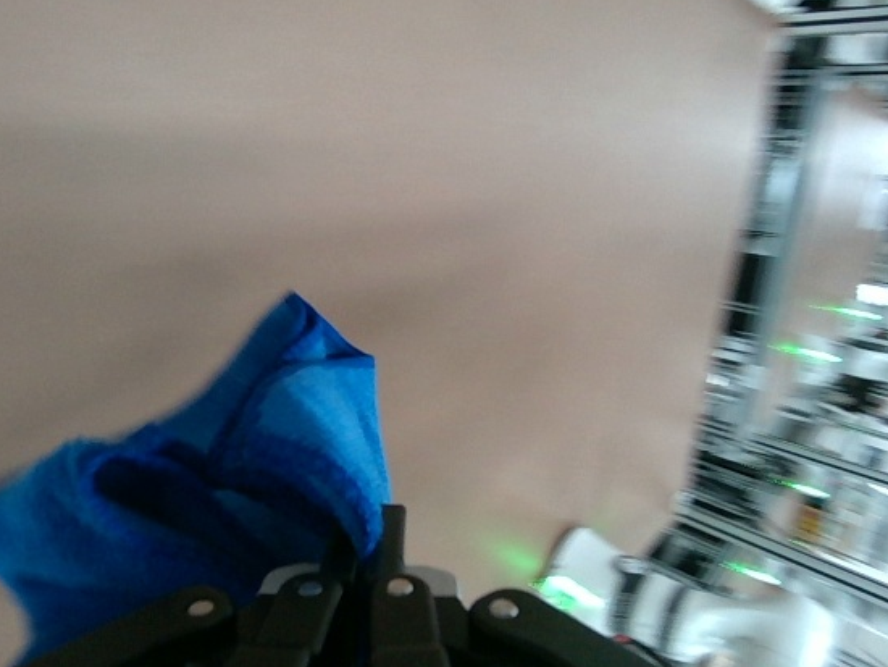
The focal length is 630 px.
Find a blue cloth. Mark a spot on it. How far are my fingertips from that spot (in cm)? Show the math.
Where the fingertips would meet: at (369, 565), depth ≈ 16.4 cm
Blue cloth: at (230, 490), depth ≈ 16.0 cm
Forward = object depth − fingertip depth = 16.0 − 16.4 = -0.4 cm
Right of the fingertips ≈ -3.5 cm
Down from the fingertips ≈ -2.1 cm
Straight-line distance = √(forward² + right² + down²) = √((-0.4)² + (-3.5)² + (-2.1)²) = 4.1 cm
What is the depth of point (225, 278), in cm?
46.3
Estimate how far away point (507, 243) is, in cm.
72.8
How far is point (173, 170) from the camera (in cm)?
41.5
